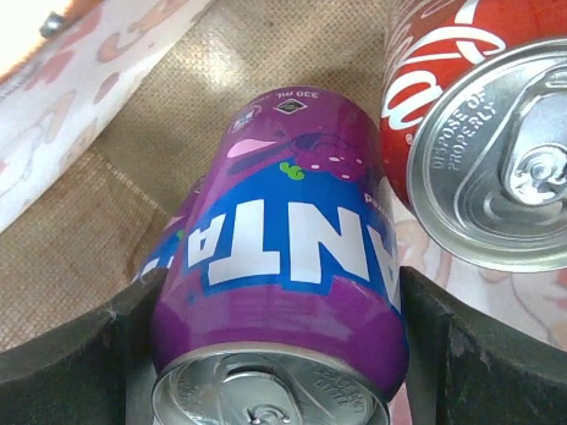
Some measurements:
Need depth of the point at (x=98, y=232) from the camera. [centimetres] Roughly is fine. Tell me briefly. It's roughly 21 cm from the lens.
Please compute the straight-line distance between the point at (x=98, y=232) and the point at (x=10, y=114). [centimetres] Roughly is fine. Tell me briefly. About 11 cm apart.
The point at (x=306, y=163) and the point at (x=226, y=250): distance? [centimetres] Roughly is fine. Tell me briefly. They're about 4 cm apart.
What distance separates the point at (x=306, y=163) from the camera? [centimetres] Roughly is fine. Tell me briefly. 14 cm from the camera.
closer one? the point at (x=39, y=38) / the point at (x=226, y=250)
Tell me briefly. It's the point at (x=39, y=38).
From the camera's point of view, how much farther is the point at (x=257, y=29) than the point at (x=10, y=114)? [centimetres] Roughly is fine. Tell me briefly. 9 cm, approximately.
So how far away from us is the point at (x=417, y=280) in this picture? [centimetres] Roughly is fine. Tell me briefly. Close to 13 cm.
